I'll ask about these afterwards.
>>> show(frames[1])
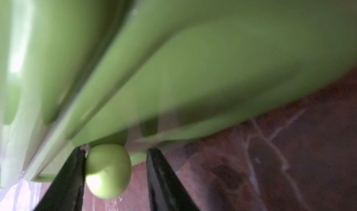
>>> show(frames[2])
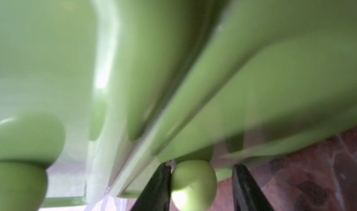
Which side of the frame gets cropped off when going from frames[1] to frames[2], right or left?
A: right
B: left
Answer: A
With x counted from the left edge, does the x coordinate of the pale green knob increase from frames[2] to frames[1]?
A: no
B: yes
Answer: A
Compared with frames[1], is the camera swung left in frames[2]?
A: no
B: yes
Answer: B
